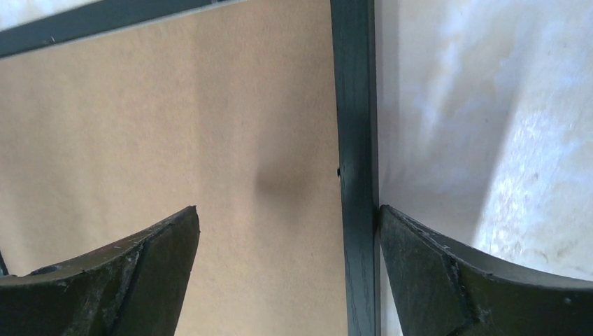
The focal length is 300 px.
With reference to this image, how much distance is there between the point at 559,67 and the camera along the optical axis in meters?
0.109

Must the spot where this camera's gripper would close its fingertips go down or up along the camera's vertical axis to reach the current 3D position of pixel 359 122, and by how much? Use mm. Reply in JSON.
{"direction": "up", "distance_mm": 42}

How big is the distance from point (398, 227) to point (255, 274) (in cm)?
10.6

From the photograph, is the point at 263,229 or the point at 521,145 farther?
the point at 263,229

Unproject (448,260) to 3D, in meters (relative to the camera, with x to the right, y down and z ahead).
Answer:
(0.042, 0.025, 0.084)

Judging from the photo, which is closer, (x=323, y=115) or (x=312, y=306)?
(x=323, y=115)

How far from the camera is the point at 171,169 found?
0.200m

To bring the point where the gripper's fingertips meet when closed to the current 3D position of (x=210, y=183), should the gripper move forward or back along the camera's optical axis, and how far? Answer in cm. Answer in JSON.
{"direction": "forward", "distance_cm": 3.9}

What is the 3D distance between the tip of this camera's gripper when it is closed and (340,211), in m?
0.027

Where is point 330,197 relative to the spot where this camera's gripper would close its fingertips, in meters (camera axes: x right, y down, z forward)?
(0.021, -0.006, 0.007)

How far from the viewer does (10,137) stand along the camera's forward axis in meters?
0.275

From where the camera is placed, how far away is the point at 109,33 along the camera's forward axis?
19.0 centimetres

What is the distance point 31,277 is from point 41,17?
0.241m

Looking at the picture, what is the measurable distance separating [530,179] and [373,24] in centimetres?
9.1

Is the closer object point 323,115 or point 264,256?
point 323,115

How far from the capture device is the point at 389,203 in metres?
0.149

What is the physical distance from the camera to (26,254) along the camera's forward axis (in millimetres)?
326

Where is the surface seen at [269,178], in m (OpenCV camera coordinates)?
(-0.015, 0.005, 0.169)

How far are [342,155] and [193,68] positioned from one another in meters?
0.099

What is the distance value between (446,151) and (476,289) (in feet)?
0.249

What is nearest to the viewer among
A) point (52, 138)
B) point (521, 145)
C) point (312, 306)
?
point (521, 145)

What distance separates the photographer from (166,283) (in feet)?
0.356

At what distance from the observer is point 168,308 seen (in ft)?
0.360

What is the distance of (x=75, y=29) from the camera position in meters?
0.200

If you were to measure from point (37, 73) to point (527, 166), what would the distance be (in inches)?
12.73

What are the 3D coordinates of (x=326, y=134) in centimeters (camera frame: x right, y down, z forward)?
(1.4, -1.8, 14.8)

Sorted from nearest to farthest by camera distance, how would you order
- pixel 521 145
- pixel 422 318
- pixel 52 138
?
pixel 422 318 < pixel 521 145 < pixel 52 138
